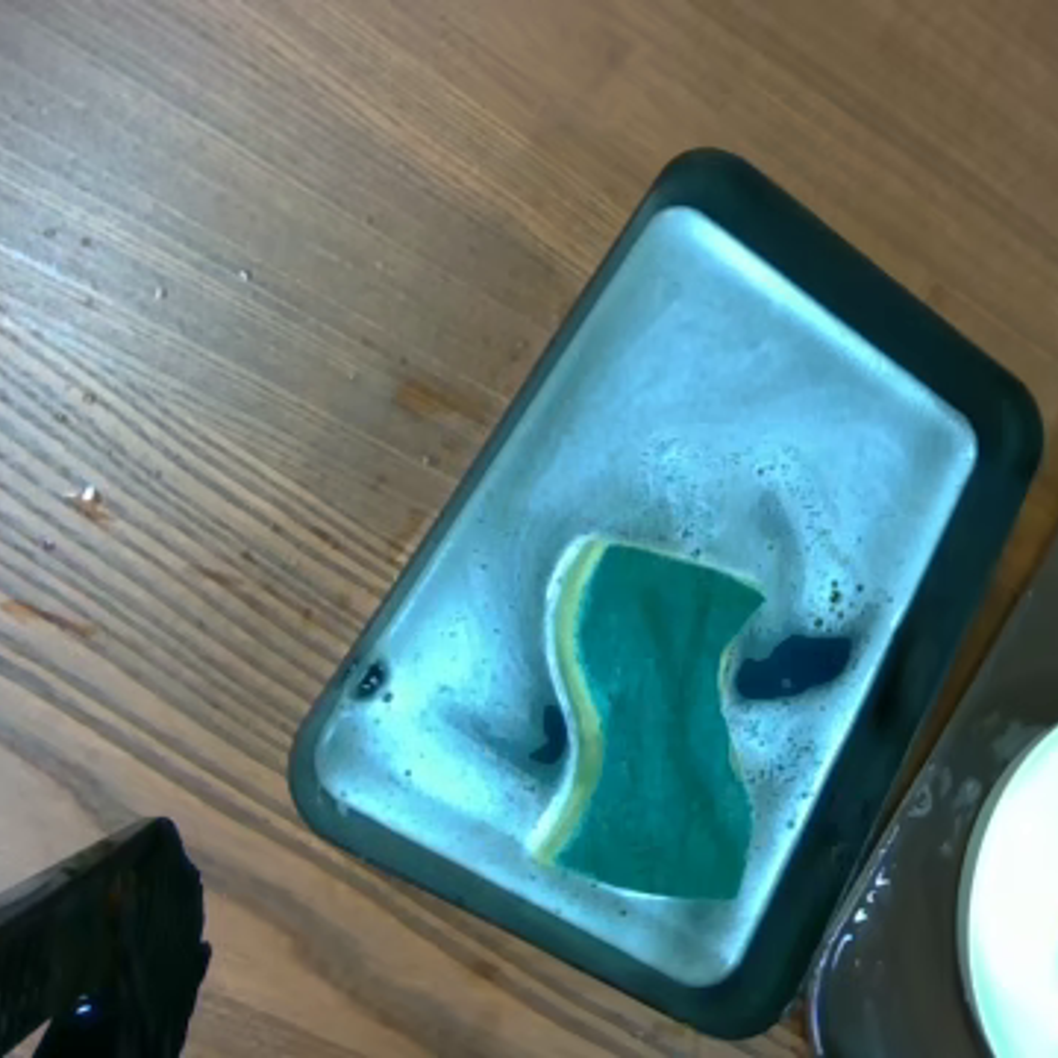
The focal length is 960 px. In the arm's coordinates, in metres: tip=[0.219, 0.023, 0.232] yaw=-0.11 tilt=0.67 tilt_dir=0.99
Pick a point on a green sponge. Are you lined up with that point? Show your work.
Green sponge: at (645, 827)
Going straight down, the gripper lands at: (425, 720)
Error right in the picture ≈ 0.074 m
Error up in the picture ≈ -0.036 m
Picture right, in the arm's axes = (cos(yaw), sin(yaw)) = (cos(-0.11), sin(-0.11)) = (0.994, -0.110)
Picture up, in the arm's axes = (-sin(yaw), cos(yaw)) = (0.110, 0.994)
Move = error right × picture right + error up × picture up = 0.074 × (0.994, -0.110) + (-0.036) × (0.110, 0.994) = (0.070, -0.044) m
Goal = tip + move = (0.219, 0.023) + (0.070, -0.044) = (0.289, -0.021) m
Length of the move = √(0.070² + (-0.044)²) = 0.083 m
Lined up (within 0.02 m)? 0.083 ≥ 0.02, so no
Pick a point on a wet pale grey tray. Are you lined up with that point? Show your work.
Wet pale grey tray: at (762, 424)
Going straight down, the gripper lands at: (425, 720)
Error right in the picture ≈ 0.125 m
Error up in the picture ≈ 0.114 m
Picture right, in the arm's axes = (cos(yaw), sin(yaw)) = (cos(-0.11), sin(-0.11)) = (0.994, -0.110)
Picture up, in the arm's axes = (-sin(yaw), cos(yaw)) = (0.110, 0.994)
Move = error right × picture right + error up × picture up = 0.125 × (0.994, -0.110) + 0.114 × (0.110, 0.994) = (0.137, 0.100) m
Goal = tip + move = (0.219, 0.023) + (0.137, 0.100) = (0.356, 0.123) m
Length of the move = √(0.137² + 0.100²) = 0.170 m
Lined up (within 0.02 m)? 0.170 ≥ 0.02, so no
